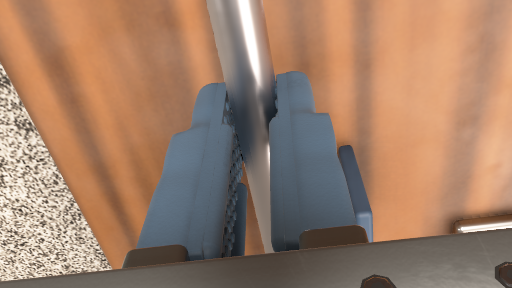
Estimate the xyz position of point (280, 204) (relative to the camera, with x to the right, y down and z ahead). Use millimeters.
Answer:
(5, 13, 92)

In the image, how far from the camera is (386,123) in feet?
0.955

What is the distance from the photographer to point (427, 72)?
0.270 metres

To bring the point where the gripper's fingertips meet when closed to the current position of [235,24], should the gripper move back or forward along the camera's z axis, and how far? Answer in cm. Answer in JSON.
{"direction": "back", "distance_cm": 3.4}

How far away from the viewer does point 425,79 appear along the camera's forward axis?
0.272 meters

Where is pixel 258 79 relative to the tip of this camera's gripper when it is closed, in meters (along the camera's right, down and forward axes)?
(0.000, -0.008, -0.024)

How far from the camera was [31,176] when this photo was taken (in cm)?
135.0

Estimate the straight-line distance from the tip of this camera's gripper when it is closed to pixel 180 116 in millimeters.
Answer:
146

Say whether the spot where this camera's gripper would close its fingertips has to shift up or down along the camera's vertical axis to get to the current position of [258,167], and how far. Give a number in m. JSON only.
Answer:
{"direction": "down", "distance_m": 0.019}

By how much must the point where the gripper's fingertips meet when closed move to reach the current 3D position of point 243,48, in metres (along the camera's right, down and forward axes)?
(-0.005, -0.016, -0.030)

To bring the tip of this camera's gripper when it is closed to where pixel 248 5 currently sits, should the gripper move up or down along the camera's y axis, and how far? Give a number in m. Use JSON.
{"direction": "up", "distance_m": 0.026}

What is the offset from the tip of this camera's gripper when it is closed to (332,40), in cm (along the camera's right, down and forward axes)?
(4.5, -5.0, 10.6)

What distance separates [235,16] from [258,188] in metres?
0.062

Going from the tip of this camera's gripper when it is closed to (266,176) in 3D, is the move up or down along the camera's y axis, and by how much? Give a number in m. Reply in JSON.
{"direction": "down", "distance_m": 0.022}

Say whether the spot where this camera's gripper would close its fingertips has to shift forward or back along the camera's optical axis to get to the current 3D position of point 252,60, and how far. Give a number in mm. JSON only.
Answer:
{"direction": "back", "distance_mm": 27}

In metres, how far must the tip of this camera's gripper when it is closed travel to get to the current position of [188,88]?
0.134

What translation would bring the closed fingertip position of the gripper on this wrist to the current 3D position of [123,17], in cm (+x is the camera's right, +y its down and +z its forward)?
(-7.8, -6.2, 9.9)

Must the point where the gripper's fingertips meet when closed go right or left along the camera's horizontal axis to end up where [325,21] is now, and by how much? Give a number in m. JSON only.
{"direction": "right", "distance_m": 0.039}
